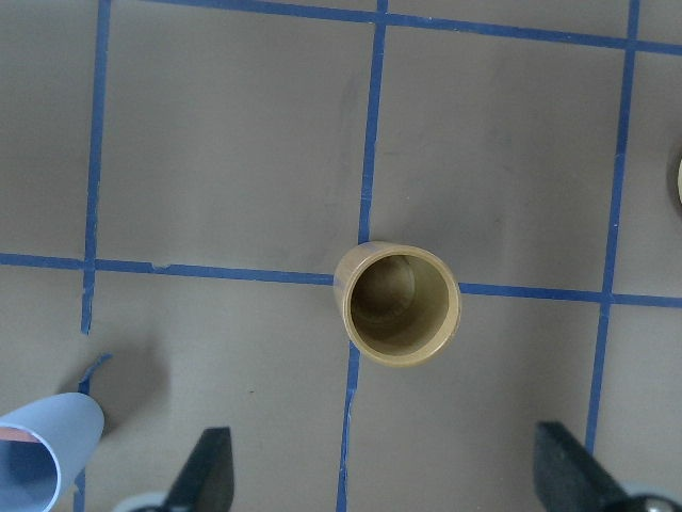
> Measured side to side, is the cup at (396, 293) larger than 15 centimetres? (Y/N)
N
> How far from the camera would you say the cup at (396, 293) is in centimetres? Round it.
Roughly 45 centimetres
